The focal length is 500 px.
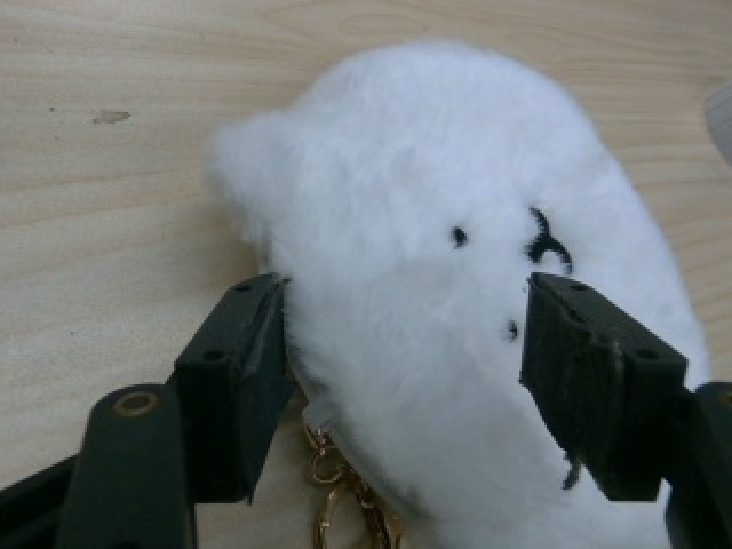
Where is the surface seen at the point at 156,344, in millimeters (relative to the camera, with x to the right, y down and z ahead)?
(-48, 16, 114)

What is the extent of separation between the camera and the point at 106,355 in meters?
0.109

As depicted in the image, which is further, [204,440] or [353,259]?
[353,259]

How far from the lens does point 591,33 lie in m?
0.225

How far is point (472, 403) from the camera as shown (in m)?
0.108

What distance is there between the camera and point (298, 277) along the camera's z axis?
0.307 ft

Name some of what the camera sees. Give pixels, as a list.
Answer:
- gold chain [335,495]

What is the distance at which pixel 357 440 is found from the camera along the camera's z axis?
0.338 ft

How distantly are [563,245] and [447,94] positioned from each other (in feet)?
0.171

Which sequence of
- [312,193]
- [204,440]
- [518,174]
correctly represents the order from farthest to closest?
[518,174]
[312,193]
[204,440]

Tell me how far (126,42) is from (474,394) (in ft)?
0.425

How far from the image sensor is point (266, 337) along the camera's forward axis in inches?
3.15

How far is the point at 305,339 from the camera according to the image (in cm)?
9.1

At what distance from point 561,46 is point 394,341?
172mm

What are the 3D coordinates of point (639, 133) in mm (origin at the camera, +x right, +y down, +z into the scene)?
(118, -61, 213)

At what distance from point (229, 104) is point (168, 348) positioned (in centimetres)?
7.1

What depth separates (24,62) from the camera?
0.123 m

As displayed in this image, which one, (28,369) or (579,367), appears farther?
(28,369)
